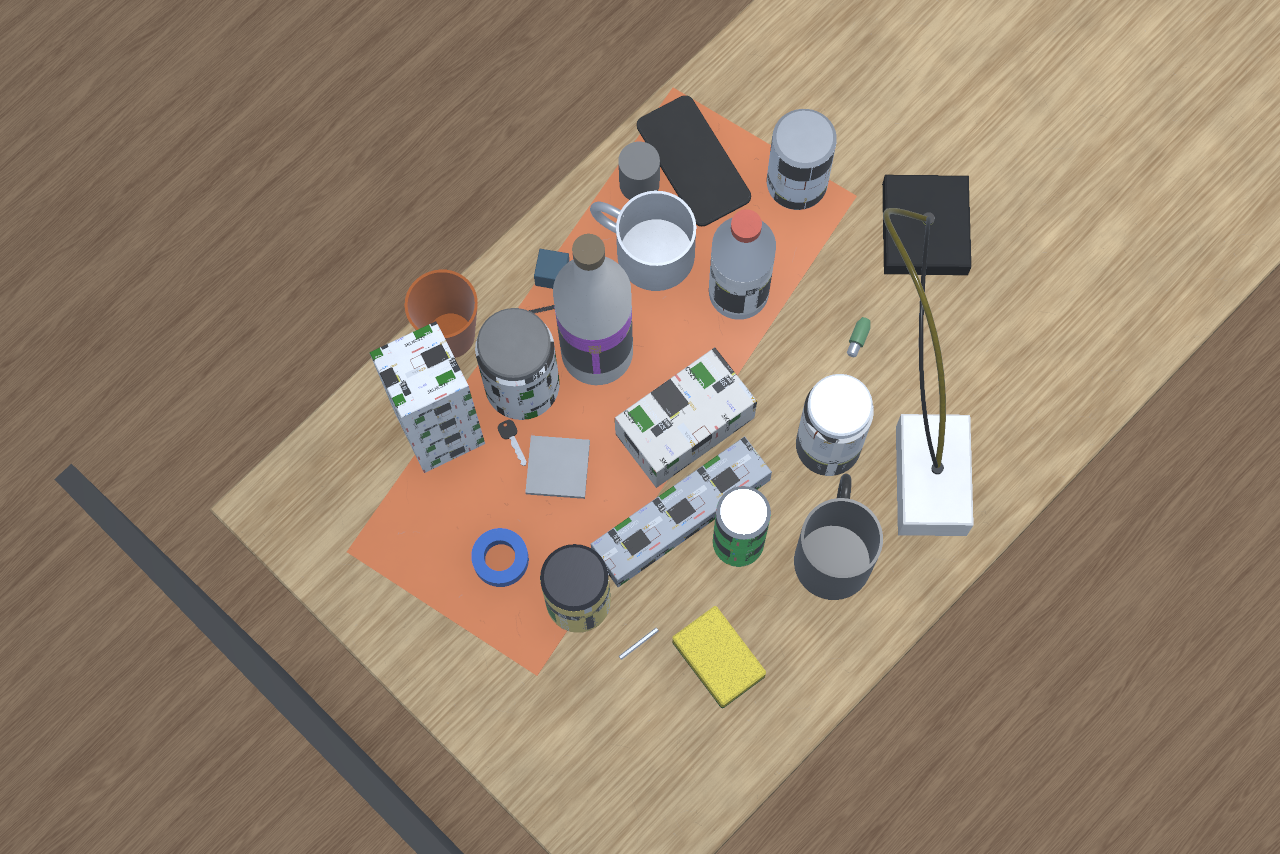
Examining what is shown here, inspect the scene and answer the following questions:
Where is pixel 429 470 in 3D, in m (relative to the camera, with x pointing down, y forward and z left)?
(0.045, 2.174, 0.218)

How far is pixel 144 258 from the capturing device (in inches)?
120.59

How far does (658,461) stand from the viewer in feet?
6.925

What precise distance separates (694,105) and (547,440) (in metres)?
0.408

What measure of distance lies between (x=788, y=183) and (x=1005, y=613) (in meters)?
0.955

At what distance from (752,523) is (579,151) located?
1.211 meters

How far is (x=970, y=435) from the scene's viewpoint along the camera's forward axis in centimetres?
213.0

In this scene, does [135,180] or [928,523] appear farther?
[135,180]

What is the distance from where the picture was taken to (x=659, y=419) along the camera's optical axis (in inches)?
83.57

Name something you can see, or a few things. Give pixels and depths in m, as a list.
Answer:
- box [678,512]: 2.123 m

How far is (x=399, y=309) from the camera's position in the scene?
3039 mm

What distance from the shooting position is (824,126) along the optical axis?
214.7 cm

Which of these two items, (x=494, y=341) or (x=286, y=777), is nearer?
(x=494, y=341)

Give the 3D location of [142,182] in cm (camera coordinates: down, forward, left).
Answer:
(-36.1, 309.6, 73.5)

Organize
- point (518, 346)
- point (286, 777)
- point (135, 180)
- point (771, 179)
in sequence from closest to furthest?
point (518, 346)
point (771, 179)
point (286, 777)
point (135, 180)

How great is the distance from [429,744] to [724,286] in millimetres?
1002

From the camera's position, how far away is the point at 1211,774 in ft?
9.340

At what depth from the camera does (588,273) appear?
1941 millimetres
